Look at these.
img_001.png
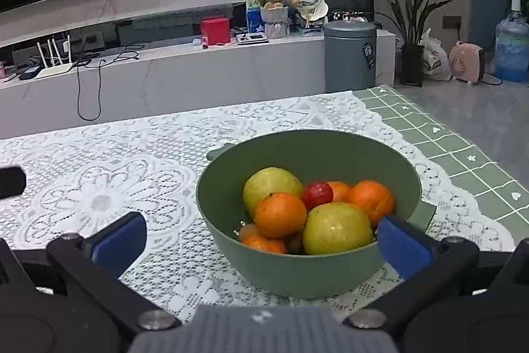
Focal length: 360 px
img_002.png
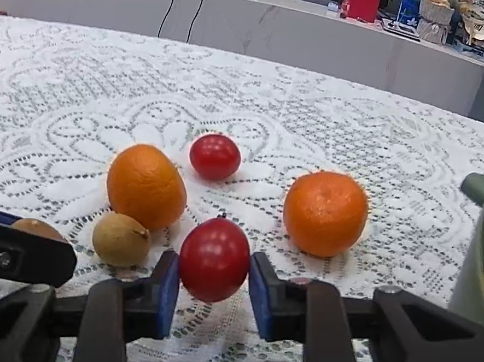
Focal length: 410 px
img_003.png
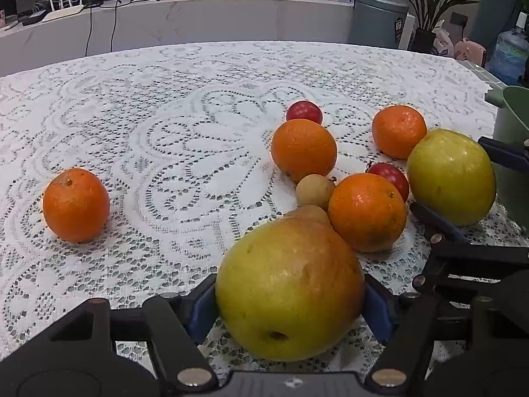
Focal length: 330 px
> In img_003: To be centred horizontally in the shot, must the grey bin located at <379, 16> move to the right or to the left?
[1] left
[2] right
[1] left
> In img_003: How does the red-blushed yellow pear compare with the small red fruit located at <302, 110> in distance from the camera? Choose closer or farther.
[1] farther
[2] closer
[2] closer
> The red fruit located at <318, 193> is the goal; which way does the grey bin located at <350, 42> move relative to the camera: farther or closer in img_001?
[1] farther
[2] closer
[2] closer
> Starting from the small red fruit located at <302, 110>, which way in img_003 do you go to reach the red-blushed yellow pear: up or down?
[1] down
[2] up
[1] down
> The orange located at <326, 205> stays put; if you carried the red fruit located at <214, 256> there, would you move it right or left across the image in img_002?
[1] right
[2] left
[1] right
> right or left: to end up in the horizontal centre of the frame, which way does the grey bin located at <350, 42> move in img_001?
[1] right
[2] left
[2] left
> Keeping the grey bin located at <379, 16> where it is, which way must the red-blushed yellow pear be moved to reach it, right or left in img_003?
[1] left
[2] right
[2] right
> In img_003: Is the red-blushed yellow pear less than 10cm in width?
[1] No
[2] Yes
[2] Yes
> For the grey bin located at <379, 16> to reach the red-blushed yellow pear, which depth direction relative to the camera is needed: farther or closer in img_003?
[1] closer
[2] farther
[1] closer
